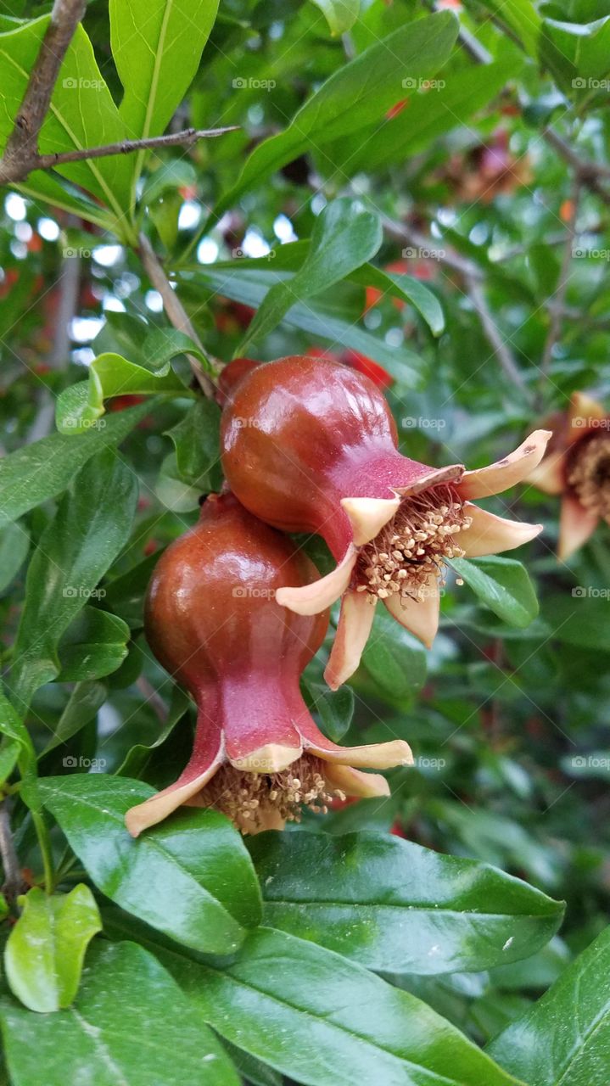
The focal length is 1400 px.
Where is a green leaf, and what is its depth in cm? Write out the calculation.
Location: (399, 904)
Edge pixels: (257, 873), (552, 934)
Span in pixels = sqrt((552 - 257)^2 + (934 - 873)^2) = 301 px
True span: about 4.6 cm
Depth = focal length * true span / span in pixels = 1400 * 4.6 / 301 = 21.4 cm
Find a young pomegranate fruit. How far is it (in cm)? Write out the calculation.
Location: (247, 677)
Edge pixels: (204, 504), (282, 823)
Span in pixels = sqrt((282 - 204)^2 + (823 - 504)^2) = 328 px
True span: about 5.1 cm
Depth = focal length * true span / span in pixels = 1400 * 5.1 / 328 = 21.8 cm
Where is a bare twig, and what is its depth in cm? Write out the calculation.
Location: (560, 287)
Edge pixels: (540, 389), (578, 174)
Span in pixels = sqrt((578 - 540)^2 + (389 - 174)^2) = 218 px
True span: about 5.6 cm
Depth = focal length * true span / span in pixels = 1400 * 5.6 / 218 = 36.0 cm
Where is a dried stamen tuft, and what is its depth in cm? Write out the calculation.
Location: (269, 793)
Edge pixels: (201, 801), (342, 792)
Span in pixels = sqrt((342 - 201)^2 + (801 - 792)^2) = 141 px
True span: about 2.2 cm
Depth = focal length * true span / span in pixels = 1400 * 2.2 / 141 = 21.8 cm
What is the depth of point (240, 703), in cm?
21.7
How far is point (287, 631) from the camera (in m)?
0.220
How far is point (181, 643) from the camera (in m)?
0.222
